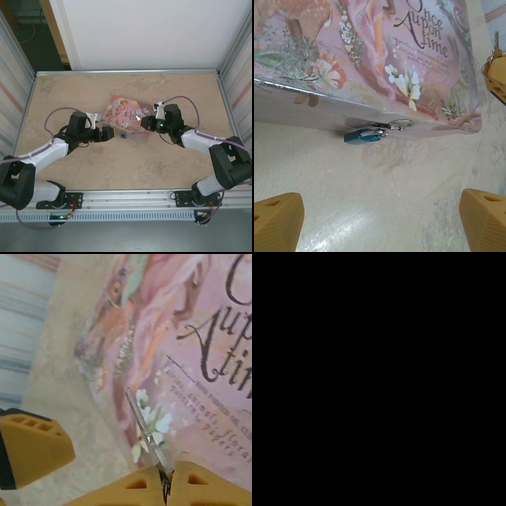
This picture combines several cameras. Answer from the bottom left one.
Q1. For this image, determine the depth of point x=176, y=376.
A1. Its depth is about 15.9 centimetres.

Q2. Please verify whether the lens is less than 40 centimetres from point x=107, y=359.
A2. Yes

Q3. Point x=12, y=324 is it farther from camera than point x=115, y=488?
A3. Yes

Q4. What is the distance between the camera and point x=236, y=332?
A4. I'd estimate 13.1 centimetres.

